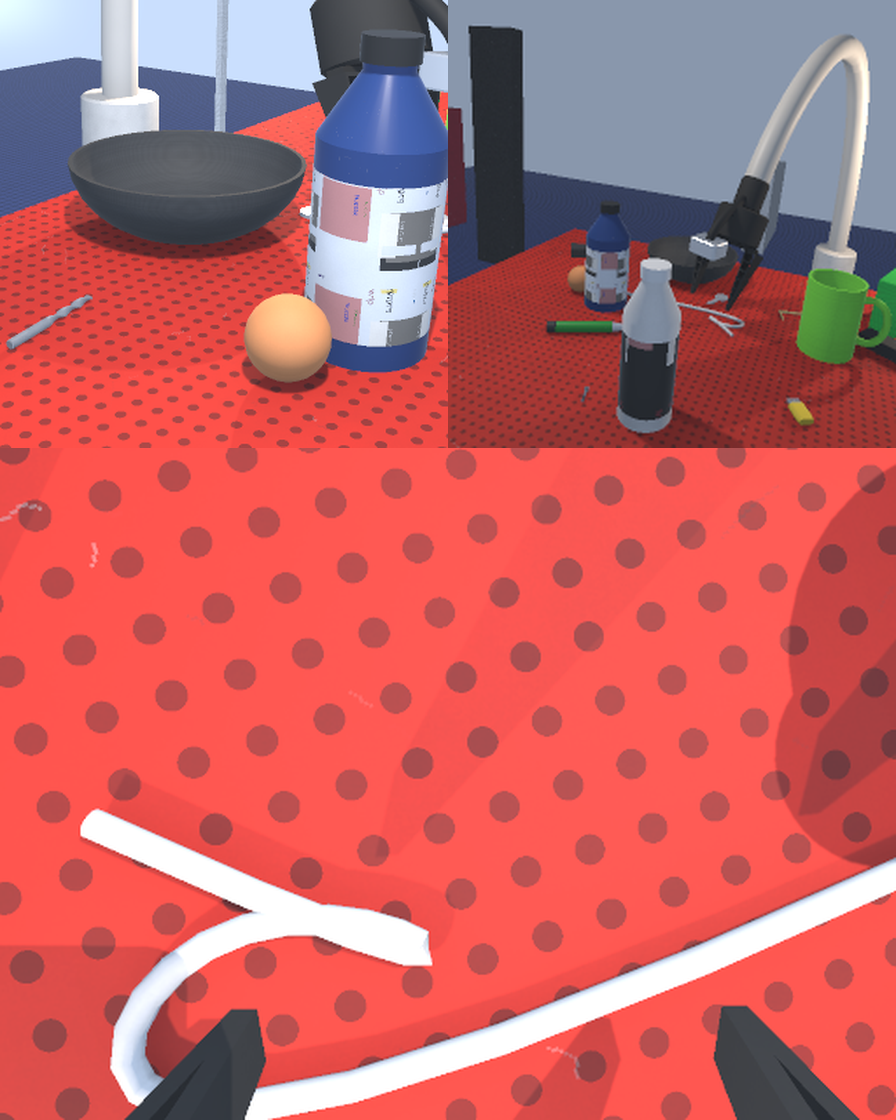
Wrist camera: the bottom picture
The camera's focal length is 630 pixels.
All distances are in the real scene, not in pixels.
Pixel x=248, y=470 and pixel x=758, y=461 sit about 91 mm from each other.
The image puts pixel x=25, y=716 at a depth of 110 mm.
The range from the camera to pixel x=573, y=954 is 108 mm.
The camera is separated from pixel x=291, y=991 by 108 mm.
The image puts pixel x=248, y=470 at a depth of 111 mm.
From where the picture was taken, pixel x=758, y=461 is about 111 mm away.
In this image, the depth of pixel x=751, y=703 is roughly 110 mm.
